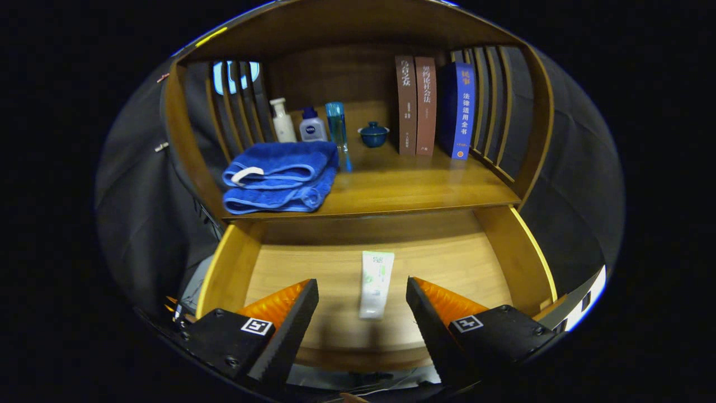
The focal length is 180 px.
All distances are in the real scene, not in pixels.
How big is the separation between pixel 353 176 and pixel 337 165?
56 mm

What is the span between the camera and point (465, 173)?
331 mm

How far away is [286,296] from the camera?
0.11 m

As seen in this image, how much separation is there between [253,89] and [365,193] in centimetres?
43.7

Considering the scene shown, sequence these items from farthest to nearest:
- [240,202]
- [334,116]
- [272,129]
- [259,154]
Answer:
1. [272,129]
2. [334,116]
3. [259,154]
4. [240,202]

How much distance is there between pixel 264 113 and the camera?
40.4 cm

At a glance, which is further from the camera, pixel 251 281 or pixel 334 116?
pixel 334 116

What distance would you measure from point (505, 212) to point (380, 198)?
25.0 cm

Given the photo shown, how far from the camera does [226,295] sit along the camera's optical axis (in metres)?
0.22

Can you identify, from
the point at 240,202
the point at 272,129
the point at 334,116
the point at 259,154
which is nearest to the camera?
the point at 240,202

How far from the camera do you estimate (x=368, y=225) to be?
39.9 centimetres

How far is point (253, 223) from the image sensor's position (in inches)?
13.73

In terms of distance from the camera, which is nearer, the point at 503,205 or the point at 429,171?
the point at 503,205

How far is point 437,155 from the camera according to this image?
0.40m

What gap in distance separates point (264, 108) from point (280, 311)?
0.56 metres

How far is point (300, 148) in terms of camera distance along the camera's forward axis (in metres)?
0.32

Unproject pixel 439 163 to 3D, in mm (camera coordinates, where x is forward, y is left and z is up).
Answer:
(368, -168, 114)

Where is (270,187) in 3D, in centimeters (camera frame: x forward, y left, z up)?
(25.4, 14.1, 3.7)

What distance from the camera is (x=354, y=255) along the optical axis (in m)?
0.34

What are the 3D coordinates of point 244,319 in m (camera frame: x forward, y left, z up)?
(0.063, 0.062, -0.066)

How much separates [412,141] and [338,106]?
0.19 meters

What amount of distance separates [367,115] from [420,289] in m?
0.52

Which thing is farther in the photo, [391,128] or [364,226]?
[391,128]
